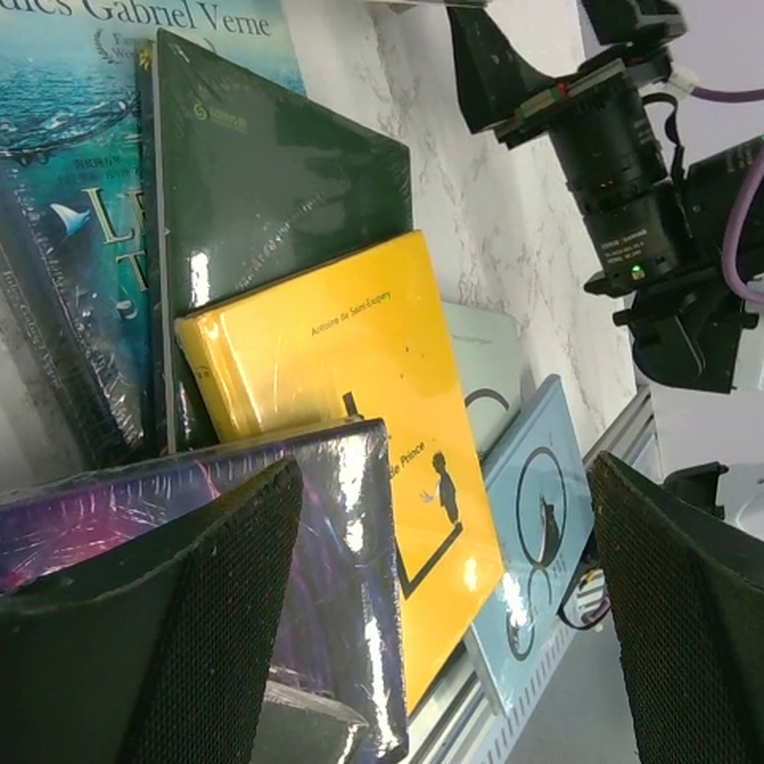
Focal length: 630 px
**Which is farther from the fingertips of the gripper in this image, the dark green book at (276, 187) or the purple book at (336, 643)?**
dark green book

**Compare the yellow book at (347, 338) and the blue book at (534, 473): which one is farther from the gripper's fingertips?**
blue book

